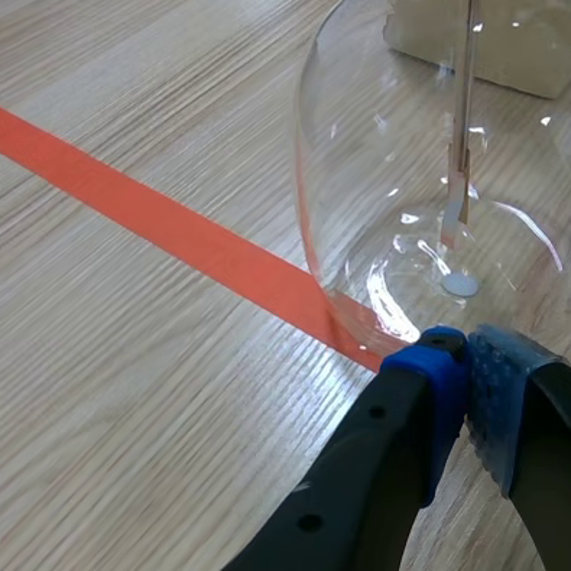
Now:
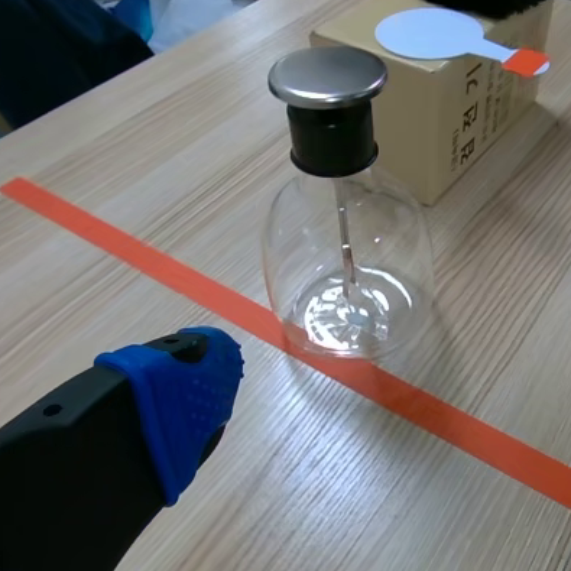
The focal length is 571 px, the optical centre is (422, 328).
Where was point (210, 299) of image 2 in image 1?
[199, 250]
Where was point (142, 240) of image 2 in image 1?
[90, 152]
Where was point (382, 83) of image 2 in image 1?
out of view
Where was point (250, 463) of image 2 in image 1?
out of view
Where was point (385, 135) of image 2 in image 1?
out of view
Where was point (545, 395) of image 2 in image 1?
out of view
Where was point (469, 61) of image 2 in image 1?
out of view
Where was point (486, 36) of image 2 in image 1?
out of view
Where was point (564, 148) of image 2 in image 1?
out of view
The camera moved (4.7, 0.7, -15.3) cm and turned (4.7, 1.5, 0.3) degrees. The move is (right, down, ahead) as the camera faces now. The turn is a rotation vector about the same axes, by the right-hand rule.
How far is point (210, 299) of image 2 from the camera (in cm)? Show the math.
Match in image 1: (199, 250)
Lens distortion: small
With the camera's turn undone = (199, 250) rotated by (-4.7, -1.5, -0.3) degrees = (183, 298)
Parallax in x = 183 - 210 = -27 px
Pixels from centre = 183 - 422 = -239 px
Depth = (focal length * move right - pixels from centre * move ahead) / parallax = (571 * 4.7 - (-239) * (-15.3)) / (-27) = (2683.7 - 3656.7) / (-27) = -973 / (-27) = 36.0 cm
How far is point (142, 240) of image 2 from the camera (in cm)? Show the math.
Match in image 1: (90, 152)
Lens distortion: small
With the camera's turn undone = (90, 152) rotated by (-4.7, -1.5, -0.3) degrees = (76, 202)
Parallax in x = 76 - 142 = -66 px
Pixels from centre = 76 - 422 = -346 px
Depth = (focal length * move right - pixels from centre * move ahead) / parallax = (571 * 4.7 - (-346) * (-15.3)) / (-66) = (2683.7 - 5293.8) / (-66) = -2610.1 / (-66) = 39.5 cm
